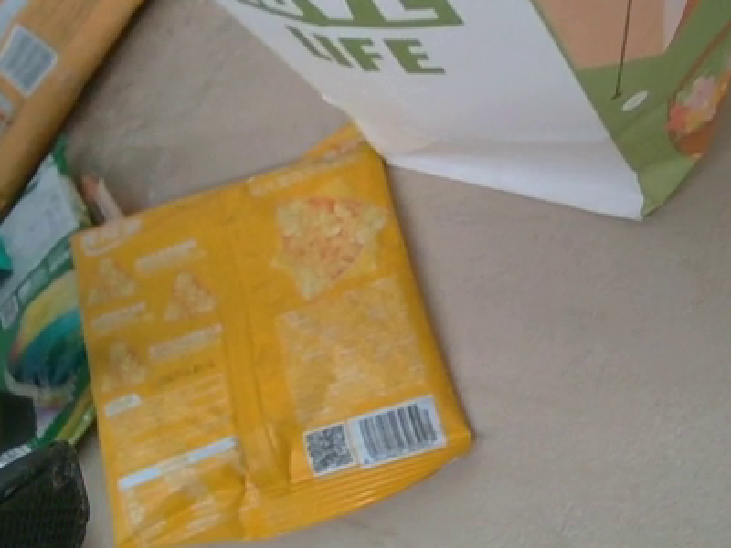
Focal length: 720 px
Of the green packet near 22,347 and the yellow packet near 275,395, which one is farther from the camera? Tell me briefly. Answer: The green packet, it's more distant.
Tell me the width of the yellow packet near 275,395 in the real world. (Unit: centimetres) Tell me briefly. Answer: Close to 12.6 centimetres.
